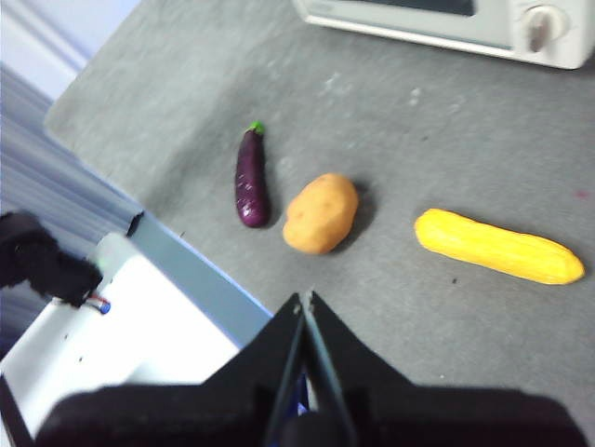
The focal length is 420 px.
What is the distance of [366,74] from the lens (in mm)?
536

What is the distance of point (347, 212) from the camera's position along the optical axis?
41.8cm

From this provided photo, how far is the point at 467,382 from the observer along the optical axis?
343 millimetres

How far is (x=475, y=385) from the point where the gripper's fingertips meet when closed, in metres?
0.27

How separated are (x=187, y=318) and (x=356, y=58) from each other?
392mm

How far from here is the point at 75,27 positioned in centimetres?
126.3

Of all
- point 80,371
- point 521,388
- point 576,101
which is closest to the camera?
point 521,388

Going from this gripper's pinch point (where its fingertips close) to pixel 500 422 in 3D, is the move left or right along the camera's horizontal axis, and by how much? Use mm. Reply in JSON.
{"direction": "right", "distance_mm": 25}

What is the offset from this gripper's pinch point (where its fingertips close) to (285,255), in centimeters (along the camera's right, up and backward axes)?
(-2.1, -1.2, -33.7)

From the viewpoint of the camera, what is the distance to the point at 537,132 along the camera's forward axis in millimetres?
407

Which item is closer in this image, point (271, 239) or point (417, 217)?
point (417, 217)

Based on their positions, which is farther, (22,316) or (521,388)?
(22,316)

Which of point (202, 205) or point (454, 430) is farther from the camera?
point (202, 205)

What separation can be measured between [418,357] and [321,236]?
5.53 inches

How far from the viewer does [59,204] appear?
4.845 ft

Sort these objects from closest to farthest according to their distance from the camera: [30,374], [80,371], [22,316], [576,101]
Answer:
[576,101], [80,371], [30,374], [22,316]

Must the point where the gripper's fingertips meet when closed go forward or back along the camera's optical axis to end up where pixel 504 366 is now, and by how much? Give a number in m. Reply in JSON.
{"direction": "forward", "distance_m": 0.203}

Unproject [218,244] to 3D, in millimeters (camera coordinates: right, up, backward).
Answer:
(-108, -28, -520)

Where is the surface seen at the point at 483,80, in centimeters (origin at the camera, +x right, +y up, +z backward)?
(19.4, 15.3, -45.7)

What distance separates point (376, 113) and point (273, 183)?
150 mm

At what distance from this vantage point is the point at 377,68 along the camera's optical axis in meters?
0.53

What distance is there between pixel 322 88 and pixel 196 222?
0.24 m

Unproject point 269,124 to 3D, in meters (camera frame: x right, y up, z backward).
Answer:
(-0.049, 0.134, -0.573)

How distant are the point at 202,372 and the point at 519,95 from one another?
43.9 cm

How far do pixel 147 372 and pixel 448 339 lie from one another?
33.0 cm

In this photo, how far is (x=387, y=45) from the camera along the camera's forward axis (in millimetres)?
541

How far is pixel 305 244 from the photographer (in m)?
0.42
